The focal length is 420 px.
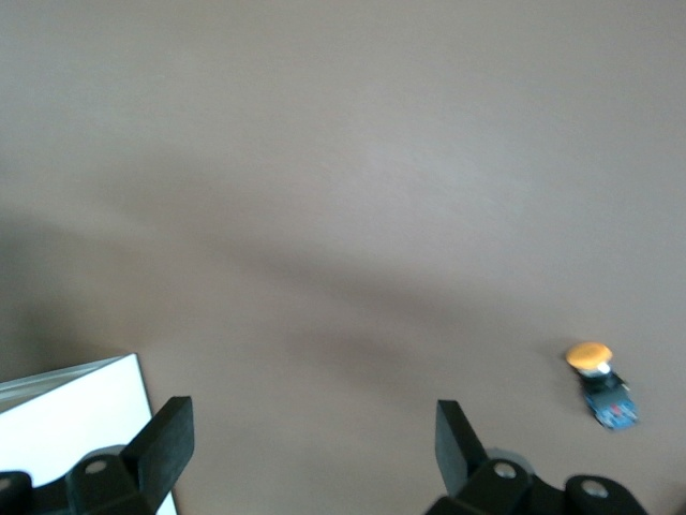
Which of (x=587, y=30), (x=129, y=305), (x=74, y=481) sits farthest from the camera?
(x=129, y=305)

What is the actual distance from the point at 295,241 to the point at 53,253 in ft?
1.05

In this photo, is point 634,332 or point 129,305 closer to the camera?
point 634,332

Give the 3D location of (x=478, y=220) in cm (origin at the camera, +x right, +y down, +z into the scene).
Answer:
(13.9, -4.0, 43.2)

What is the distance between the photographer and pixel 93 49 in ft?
1.59

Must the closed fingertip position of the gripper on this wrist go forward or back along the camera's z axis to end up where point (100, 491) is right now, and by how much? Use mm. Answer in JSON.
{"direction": "back", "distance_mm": 64}

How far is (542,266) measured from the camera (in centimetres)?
42.6

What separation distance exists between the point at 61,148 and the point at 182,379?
1.049 feet

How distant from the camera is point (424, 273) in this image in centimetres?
44.7

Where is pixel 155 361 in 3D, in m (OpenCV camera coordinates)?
(-0.235, 0.126, 0.512)

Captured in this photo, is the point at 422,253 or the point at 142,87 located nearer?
the point at 422,253

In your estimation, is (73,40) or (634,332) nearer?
(634,332)

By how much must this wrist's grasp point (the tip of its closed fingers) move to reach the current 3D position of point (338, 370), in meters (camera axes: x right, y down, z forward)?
(0.002, 0.067, 0.309)

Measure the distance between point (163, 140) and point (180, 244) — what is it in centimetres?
12.3

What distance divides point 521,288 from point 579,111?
185 millimetres

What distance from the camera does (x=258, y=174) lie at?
1.529ft

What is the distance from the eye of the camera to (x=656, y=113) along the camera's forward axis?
0.40 metres

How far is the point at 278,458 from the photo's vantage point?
49.7 cm

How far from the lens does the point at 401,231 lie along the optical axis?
1.464 ft

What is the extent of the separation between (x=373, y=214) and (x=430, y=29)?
0.645ft

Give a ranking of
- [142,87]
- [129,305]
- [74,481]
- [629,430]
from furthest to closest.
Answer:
[129,305] > [142,87] > [629,430] > [74,481]

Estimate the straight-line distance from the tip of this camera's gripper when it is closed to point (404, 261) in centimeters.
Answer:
30.0

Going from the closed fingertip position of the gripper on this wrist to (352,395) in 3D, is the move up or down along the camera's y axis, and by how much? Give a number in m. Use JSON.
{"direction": "down", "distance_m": 0.096}

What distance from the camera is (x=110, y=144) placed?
49.3 cm

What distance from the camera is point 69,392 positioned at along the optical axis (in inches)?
16.16

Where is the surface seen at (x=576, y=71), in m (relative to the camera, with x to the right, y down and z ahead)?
(0.226, -0.184, 0.403)

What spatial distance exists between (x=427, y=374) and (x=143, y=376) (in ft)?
1.15
